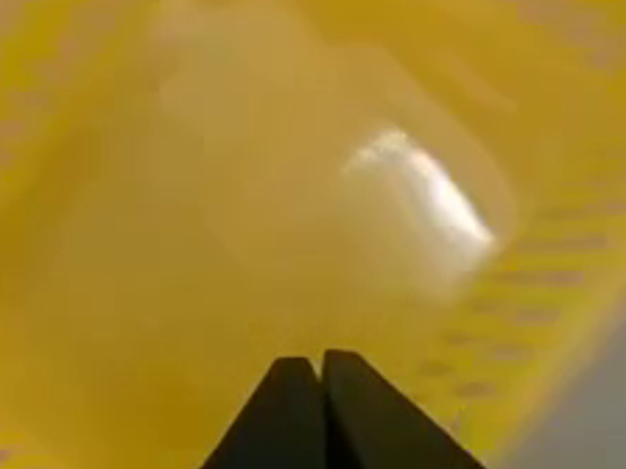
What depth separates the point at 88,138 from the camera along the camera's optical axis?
0.623 feet

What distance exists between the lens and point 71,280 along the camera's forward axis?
0.614ft

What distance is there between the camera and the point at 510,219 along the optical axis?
0.19m

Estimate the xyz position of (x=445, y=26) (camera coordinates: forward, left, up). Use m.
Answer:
(0.191, -0.027, 0.043)

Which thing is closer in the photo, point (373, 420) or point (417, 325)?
point (373, 420)

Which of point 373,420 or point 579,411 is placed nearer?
point 373,420

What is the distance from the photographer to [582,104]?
185mm

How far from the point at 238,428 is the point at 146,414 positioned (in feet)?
0.35

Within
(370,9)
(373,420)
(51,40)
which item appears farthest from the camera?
(370,9)

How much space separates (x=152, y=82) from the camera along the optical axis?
19.1cm

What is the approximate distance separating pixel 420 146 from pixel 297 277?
0.04 m

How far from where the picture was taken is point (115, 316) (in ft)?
0.61

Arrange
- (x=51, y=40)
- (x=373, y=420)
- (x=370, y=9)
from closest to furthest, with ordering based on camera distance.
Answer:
(x=373, y=420), (x=51, y=40), (x=370, y=9)

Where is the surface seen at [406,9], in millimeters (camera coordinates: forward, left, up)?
(192, -19, 47)

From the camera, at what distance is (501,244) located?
18.7 centimetres

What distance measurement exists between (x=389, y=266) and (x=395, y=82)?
1.51 inches

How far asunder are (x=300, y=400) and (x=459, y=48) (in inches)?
4.64

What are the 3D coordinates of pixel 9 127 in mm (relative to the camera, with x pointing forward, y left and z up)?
(179, 62, 22)

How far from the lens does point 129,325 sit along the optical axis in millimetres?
186

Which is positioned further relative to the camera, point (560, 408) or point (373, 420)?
point (560, 408)

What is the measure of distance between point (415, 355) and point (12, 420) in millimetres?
84

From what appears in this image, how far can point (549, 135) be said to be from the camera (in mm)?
187

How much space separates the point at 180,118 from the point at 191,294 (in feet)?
0.12
